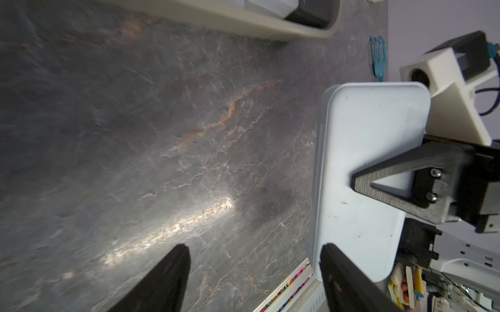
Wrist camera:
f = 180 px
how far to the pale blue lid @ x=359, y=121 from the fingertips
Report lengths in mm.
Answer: approx 124 millimeters
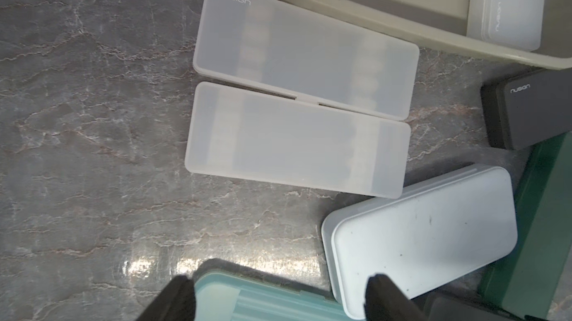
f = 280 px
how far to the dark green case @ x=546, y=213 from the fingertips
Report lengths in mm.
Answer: approx 359 millimeters
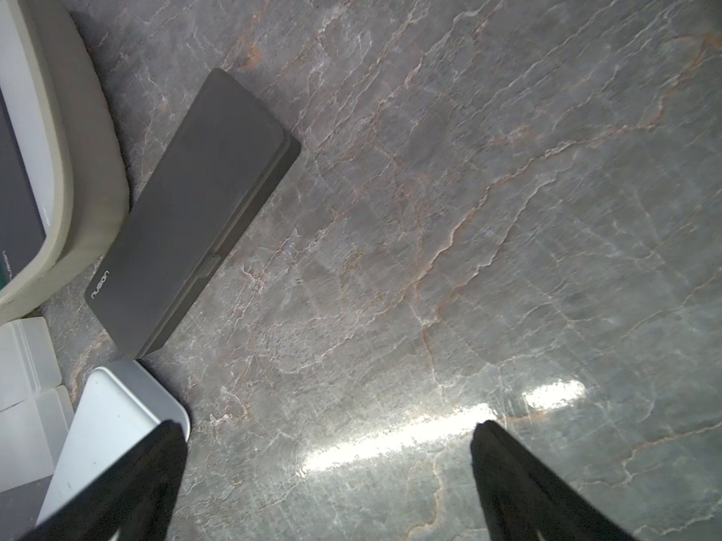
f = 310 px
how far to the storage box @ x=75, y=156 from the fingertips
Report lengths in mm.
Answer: approx 235 millimeters
